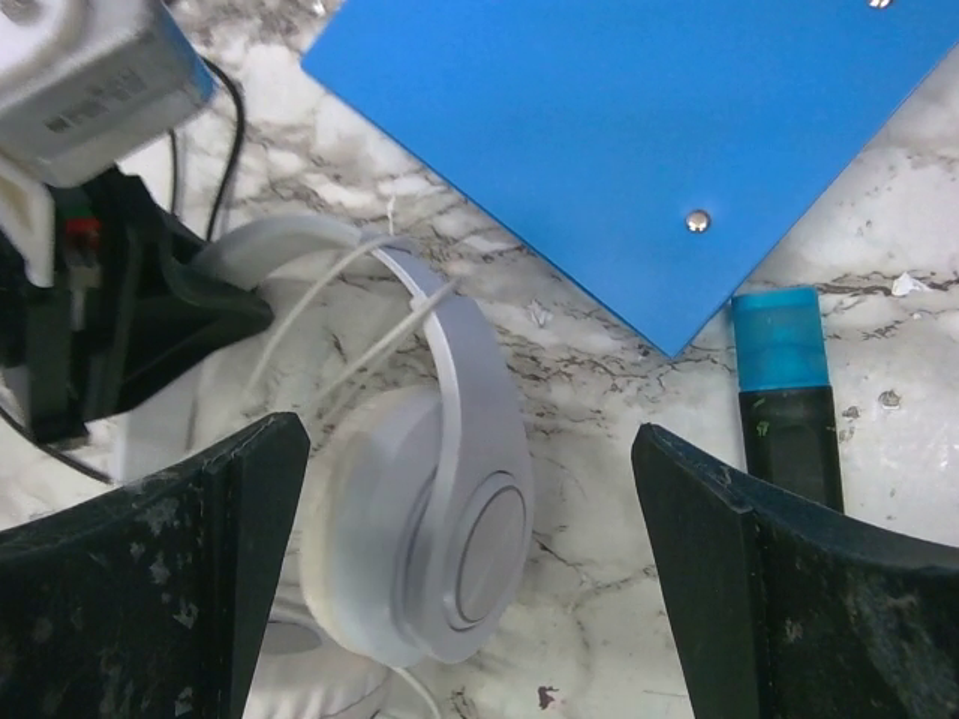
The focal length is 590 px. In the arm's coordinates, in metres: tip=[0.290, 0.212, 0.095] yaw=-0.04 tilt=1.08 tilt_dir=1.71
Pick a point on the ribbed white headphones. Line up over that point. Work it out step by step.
Ribbed white headphones: at (414, 520)
Going straight down, the gripper lands at: (471, 441)
Offset right in the image: about -0.014 m
Offset up in the image: about -0.021 m
Image right, in the arm's axes = (cos(yaw), sin(yaw)) = (cos(-0.04), sin(-0.04)) = (0.999, -0.040)
Image up, in the arm's axes = (-sin(yaw), cos(yaw)) = (0.040, 0.999)
Move = offset right * image right + offset up * image up = -0.014 * (0.999, -0.040) + (-0.021) * (0.040, 0.999) = (-0.015, -0.020) m
New position = tip + move = (0.290, 0.212) + (-0.015, -0.020) = (0.275, 0.192) m
Length of the move = sqrt((-0.015)^2 + (-0.020)^2) = 0.025 m
Lined up before moving (within 0.02 m)? 0.025 >= 0.02, so no
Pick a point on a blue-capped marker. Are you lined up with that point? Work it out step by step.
Blue-capped marker: at (787, 411)
Going straight down, the gripper lands at: (471, 441)
Offset right in the image: about 0.084 m
Offset up in the image: about 0.008 m
Image right, in the arm's axes = (cos(yaw), sin(yaw)) = (cos(-0.04), sin(-0.04)) = (0.999, -0.040)
Image up, in the arm's axes = (-sin(yaw), cos(yaw)) = (0.040, 0.999)
Move = offset right * image right + offset up * image up = 0.084 * (0.999, -0.040) + 0.008 * (0.040, 0.999) = (0.084, 0.005) m
New position = tip + move = (0.290, 0.212) + (0.084, 0.005) = (0.374, 0.217) m
Length of the move = sqrt(0.084^2 + 0.005^2) = 0.084 m
Lined up (within 0.02 m)? 0.084 >= 0.02, so no
